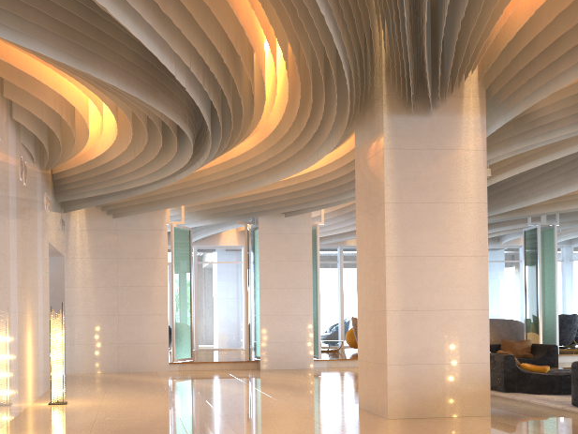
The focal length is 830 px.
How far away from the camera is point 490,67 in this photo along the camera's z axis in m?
9.89

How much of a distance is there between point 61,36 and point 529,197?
1245 cm

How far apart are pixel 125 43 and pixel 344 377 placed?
32.1 ft

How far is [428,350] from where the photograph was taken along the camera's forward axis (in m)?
9.64

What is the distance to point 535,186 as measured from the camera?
56.1ft

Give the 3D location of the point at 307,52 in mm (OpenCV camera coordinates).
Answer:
(183, -1652, 8718)

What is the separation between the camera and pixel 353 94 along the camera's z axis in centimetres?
974

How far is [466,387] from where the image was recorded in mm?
9668

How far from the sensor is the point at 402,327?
379 inches

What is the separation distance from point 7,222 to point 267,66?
4369 mm

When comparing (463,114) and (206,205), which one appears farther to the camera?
(206,205)

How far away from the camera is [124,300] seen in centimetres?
1869

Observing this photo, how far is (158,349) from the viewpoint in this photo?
1870 cm

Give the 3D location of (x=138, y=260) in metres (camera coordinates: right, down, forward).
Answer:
(-3.45, 0.98, 18.87)

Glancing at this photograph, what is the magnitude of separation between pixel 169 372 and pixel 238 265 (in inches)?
345

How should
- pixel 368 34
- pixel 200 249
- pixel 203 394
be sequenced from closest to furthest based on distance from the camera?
pixel 368 34 < pixel 203 394 < pixel 200 249

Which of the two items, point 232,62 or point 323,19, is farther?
point 232,62

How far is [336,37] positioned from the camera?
7.38 meters

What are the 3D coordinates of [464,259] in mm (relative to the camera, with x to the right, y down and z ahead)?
(2048, 501, 9855)

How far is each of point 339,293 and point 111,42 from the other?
19835 mm

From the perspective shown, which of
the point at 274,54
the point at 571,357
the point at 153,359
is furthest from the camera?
the point at 571,357

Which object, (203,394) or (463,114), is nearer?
(463,114)

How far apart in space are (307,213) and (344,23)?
1200 cm
